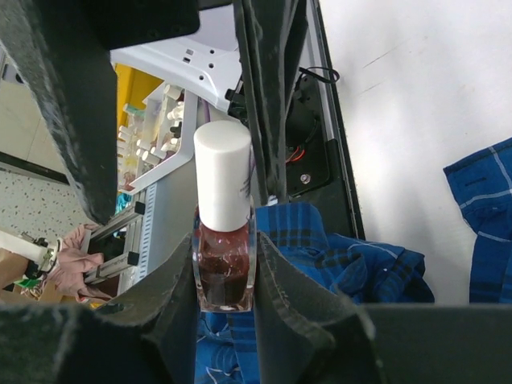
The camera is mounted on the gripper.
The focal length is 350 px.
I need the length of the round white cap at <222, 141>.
34 millimetres
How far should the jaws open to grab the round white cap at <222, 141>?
15 millimetres
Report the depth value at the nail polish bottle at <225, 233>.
108 millimetres
